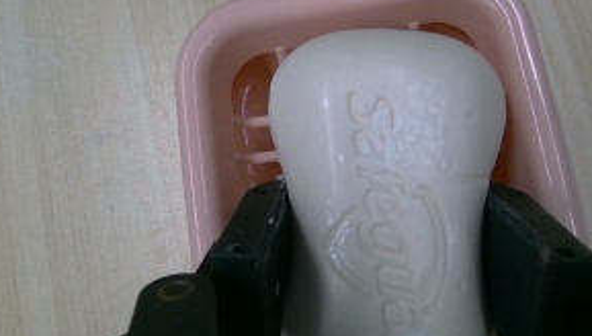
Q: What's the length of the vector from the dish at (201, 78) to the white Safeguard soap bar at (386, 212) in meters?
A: Around 0.06 m.
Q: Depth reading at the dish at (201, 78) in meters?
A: Around 0.11 m.
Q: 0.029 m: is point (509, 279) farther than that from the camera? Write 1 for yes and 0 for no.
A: 1
